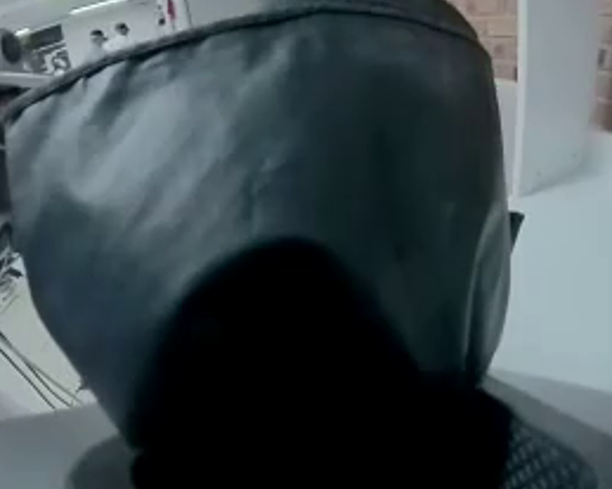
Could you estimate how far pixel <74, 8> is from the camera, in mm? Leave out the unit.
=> 4324
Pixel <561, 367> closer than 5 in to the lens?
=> no
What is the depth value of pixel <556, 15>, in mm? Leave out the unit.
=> 401
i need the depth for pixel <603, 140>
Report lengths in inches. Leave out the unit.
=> 20.9
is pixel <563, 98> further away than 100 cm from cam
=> no
